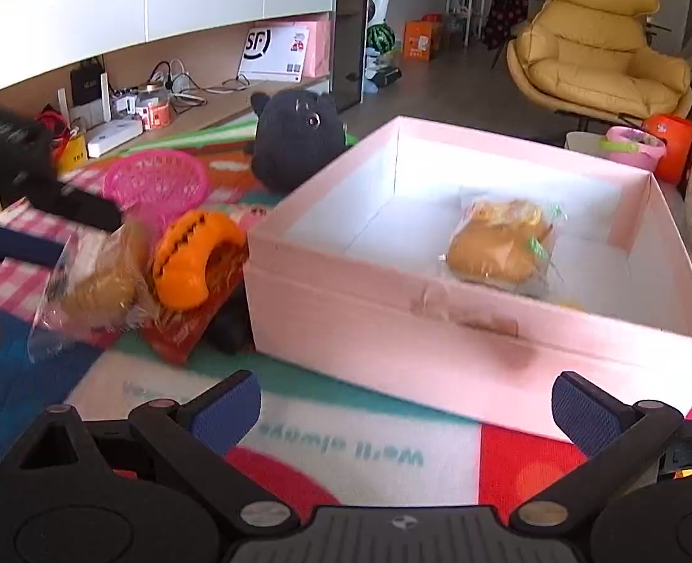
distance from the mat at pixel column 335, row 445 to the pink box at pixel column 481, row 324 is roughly 7.8cm
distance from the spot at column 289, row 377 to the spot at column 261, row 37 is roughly 196.0cm
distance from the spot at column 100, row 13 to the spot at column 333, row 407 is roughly 112.7cm
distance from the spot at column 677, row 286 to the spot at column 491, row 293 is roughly 11.3cm
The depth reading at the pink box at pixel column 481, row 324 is 17.2cm.
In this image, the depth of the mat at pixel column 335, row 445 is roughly 19.0cm.
